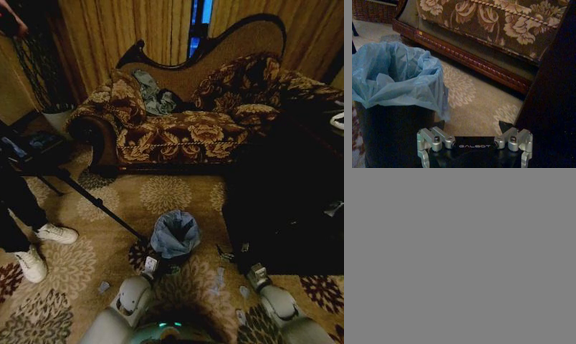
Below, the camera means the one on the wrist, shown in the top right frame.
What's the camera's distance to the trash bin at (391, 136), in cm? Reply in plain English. It's roughly 30.7cm from the lens.
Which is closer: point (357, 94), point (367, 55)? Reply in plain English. It's point (357, 94).
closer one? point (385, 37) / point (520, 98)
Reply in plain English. The closer one is point (520, 98).
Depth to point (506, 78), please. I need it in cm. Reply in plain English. Approximately 84.7cm.
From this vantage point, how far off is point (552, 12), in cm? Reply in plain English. Approximately 107.6cm.
